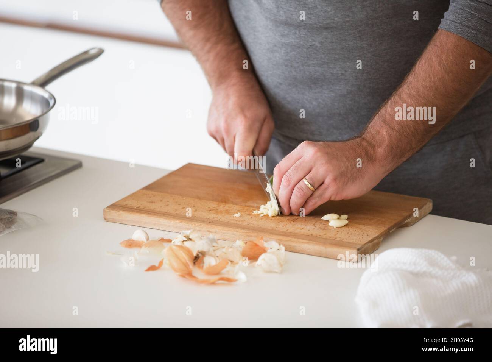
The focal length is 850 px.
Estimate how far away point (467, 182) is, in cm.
150.2
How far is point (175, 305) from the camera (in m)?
1.058
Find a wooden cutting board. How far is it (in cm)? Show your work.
Location: (246, 198)
Edges: (106, 208), (428, 212)
Size in the image = √((428 − 106)² + (212 − 208)²) = 322 px
True size ≈ 48.4 cm
Distance from the camera = focal length × true size ÷ size in the image = 850 × 48.4 ÷ 322 = 127.8 cm
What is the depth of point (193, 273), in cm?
112.3
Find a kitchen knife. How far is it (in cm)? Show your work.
Location: (265, 181)
Edges: (253, 152), (280, 214)
Size in the image = √((280 − 253)² + (214 − 152)²) = 68 px
True size ≈ 10.9 cm
Distance from the camera = focal length × true size ÷ size in the image = 850 × 10.9 ÷ 68 = 136.2 cm
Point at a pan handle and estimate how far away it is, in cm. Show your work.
Location: (67, 66)
Edges: (31, 83), (101, 49)
Size in the image = √((101 − 31)² + (83 − 49)²) = 78 px
True size ≈ 13.5 cm
Distance from the camera = focal length × true size ÷ size in the image = 850 × 13.5 ÷ 78 = 147.1 cm
